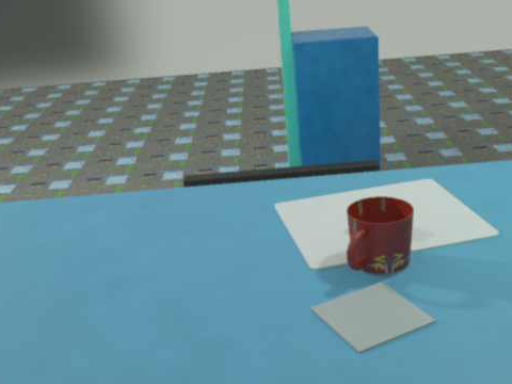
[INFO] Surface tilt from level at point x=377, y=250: 86 deg
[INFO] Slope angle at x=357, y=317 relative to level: 0 deg
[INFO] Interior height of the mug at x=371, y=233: 6.5 centimetres
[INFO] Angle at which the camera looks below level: 22 deg
